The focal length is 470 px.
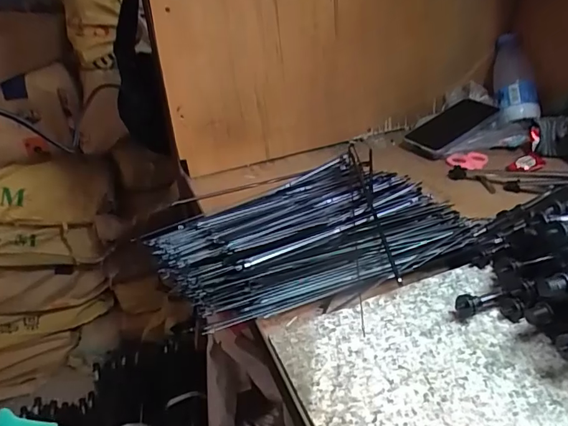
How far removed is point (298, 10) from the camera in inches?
24.56

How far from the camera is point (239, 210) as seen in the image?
54.9cm

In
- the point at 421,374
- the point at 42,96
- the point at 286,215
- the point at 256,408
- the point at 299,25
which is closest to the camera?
the point at 421,374

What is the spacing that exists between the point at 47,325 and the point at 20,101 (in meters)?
0.69

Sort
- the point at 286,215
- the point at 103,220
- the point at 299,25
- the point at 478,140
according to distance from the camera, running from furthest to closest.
the point at 103,220, the point at 478,140, the point at 299,25, the point at 286,215

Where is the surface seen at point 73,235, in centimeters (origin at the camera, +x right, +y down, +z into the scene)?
(-53.7, 5.8, 118.6)

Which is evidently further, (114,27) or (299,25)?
(114,27)

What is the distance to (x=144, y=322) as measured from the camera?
1389 millimetres

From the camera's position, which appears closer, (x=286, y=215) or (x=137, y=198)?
(x=286, y=215)

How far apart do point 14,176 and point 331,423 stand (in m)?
1.01

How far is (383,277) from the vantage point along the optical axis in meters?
0.48

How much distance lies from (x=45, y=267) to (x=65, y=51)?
577mm

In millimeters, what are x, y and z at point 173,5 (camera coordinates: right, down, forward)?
(-151, -282, 635)

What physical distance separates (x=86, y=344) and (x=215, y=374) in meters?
0.75

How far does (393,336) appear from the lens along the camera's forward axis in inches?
16.21

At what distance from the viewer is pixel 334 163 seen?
24.71 inches

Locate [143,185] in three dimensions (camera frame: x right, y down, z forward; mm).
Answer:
(-375, -74, 1243)

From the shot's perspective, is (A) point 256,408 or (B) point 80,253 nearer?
(A) point 256,408

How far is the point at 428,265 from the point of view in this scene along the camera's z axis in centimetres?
48.0

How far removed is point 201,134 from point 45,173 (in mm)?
575

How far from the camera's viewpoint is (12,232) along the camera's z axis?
1.15 m

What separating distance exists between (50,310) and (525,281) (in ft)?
4.32

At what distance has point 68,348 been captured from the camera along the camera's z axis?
1.41 meters
